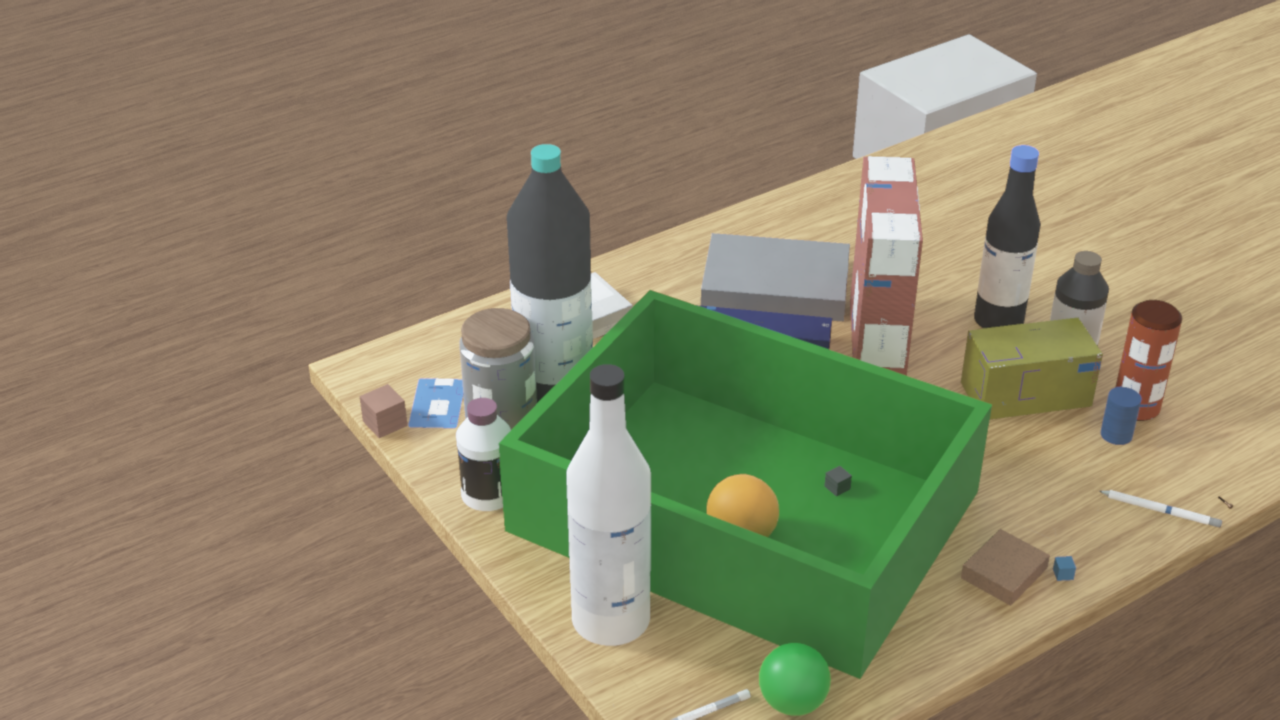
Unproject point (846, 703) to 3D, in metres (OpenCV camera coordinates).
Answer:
(0.191, 0.318, 1.592)

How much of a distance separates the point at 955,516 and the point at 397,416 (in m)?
0.610

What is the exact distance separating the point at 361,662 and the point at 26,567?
1.961ft

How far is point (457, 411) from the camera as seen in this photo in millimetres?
1924

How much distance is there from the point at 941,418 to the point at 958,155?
687 millimetres

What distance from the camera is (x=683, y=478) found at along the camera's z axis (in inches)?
72.14

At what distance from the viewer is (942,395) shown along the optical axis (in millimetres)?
1757

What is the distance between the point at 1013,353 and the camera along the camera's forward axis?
6.182ft

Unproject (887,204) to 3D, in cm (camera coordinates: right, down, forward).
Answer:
(27.0, -17.0, 188.1)

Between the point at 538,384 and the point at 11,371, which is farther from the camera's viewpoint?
the point at 11,371

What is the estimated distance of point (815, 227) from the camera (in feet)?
7.271

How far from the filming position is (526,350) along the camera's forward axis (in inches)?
71.63

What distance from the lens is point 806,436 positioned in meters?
1.885

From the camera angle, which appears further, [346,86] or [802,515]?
[346,86]

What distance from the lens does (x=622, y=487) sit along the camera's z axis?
1.533 metres

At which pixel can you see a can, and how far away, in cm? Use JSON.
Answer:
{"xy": [1149, 353], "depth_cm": 184.9}

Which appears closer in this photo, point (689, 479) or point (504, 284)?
point (689, 479)

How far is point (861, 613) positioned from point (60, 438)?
1888 millimetres
